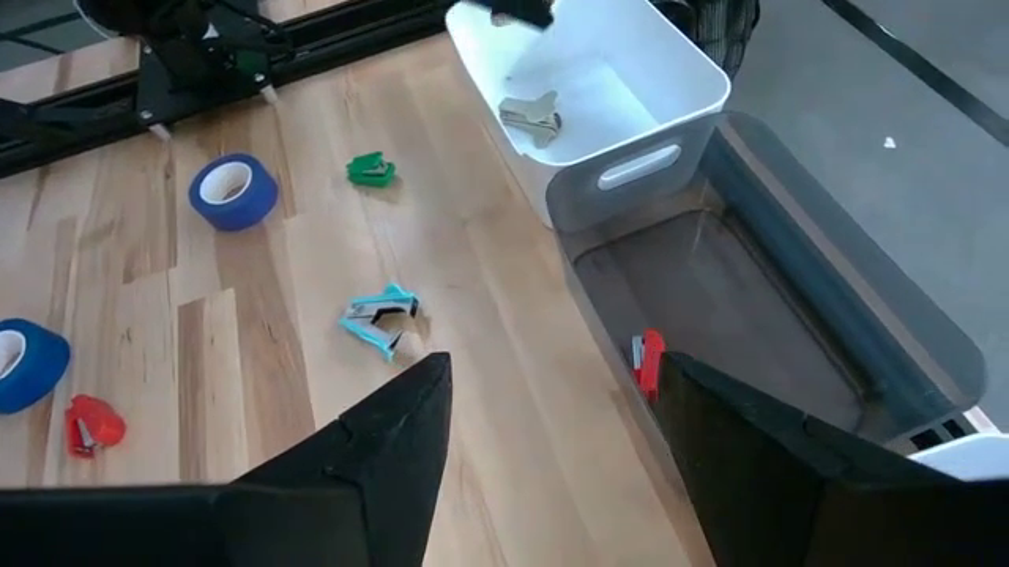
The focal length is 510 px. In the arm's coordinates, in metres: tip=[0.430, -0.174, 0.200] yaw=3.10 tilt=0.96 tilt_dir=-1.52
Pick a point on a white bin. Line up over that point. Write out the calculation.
White bin: at (607, 95)
Where the gripper would land: (583, 523)
Gap right in the image ≈ 0.046 m
Gap up in the image ≈ 0.332 m
Image right, in the arm's axes = (cos(yaw), sin(yaw)) = (cos(3.10), sin(3.10)) = (-0.999, 0.042)
Image up, in the arm's axes = (-sin(yaw), cos(yaw)) = (-0.042, -0.999)
Move = gap right · image right + gap up · image up = 0.046 · (-0.999, 0.042) + 0.332 · (-0.042, -0.999) = (-0.060, -0.330) m
Goal = tip + move = (0.430, -0.174) + (-0.060, -0.330) = (0.370, -0.504) m
Length of the move = √((-0.060)² + (-0.330)²) = 0.335 m
Lined up already (within 0.02 m)? 0.335 ≥ 0.02, so no
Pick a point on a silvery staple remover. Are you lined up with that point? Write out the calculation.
Silvery staple remover: at (530, 115)
Where the gripper would land: (583, 523)
Gap right in the image ≈ -0.019 m
Gap up in the image ≈ 0.291 m
Image right, in the arm's axes = (cos(yaw), sin(yaw)) = (cos(3.10), sin(3.10)) = (-0.999, 0.042)
Image up, in the arm's axes = (-sin(yaw), cos(yaw)) = (-0.042, -0.999)
Move = gap right · image right + gap up · image up = -0.019 · (-0.999, 0.042) + 0.291 · (-0.042, -0.999) = (0.007, -0.292) m
Goal = tip + move = (0.430, -0.174) + (0.007, -0.292) = (0.437, -0.466) m
Length of the move = √(0.007² + (-0.292)²) = 0.292 m
Lined up (within 0.02 m)? 0.292 ≥ 0.02, so no
